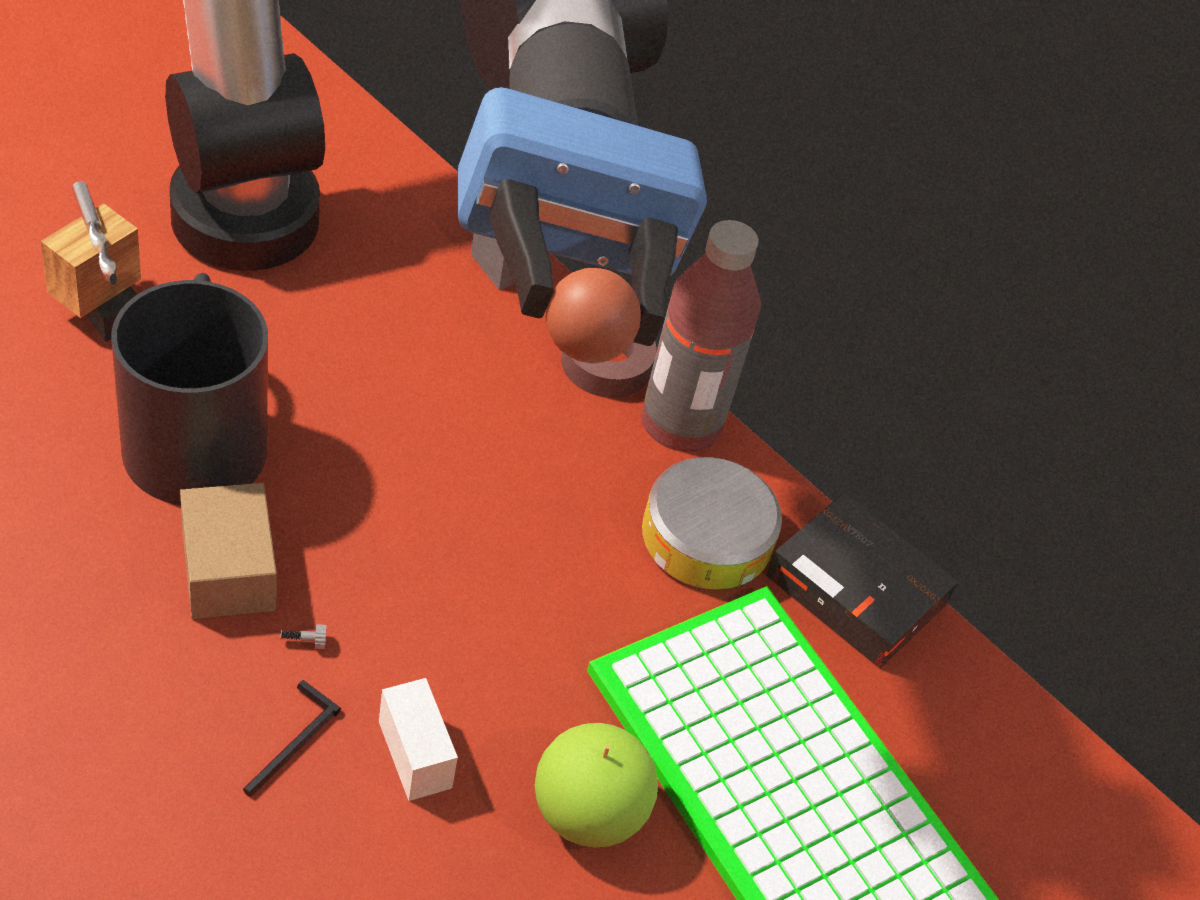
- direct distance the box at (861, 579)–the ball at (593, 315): 436 millimetres.
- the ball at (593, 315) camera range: 730 millimetres.
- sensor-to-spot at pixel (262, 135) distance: 1165 millimetres.
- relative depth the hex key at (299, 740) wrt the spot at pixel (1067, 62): -2076 millimetres.
